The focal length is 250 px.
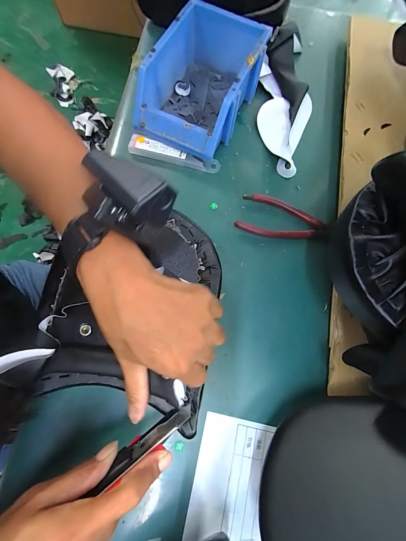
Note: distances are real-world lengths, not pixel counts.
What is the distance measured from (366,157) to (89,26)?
6.253 ft

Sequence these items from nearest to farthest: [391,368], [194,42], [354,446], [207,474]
1. [391,368]
2. [354,446]
3. [207,474]
4. [194,42]

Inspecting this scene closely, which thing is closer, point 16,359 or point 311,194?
point 16,359

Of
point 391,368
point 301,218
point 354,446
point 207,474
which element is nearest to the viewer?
point 391,368

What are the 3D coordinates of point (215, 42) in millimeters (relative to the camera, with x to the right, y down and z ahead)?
(17, -330, 380)

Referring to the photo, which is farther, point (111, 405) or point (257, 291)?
point (257, 291)

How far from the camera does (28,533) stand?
0.142 meters

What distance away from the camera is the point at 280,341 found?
291 millimetres

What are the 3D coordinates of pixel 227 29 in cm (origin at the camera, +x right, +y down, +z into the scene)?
(3.3, -33.4, 36.5)

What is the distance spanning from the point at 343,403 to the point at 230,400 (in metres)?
0.110

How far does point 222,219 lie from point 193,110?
0.180 m

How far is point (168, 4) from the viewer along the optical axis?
0.406 meters

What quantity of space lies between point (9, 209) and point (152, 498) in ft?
4.203

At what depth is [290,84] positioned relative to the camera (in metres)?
0.408

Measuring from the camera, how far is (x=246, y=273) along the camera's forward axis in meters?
0.320

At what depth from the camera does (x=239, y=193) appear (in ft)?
1.149

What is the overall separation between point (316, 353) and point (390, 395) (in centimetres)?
12.1

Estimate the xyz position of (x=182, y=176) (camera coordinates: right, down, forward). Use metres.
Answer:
(-0.029, -0.131, 0.359)

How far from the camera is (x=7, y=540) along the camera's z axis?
0.139 meters

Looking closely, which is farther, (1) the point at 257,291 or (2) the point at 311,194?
(2) the point at 311,194

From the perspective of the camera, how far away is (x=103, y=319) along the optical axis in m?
0.172

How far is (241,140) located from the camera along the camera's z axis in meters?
0.386

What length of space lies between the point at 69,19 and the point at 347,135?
77.17 inches
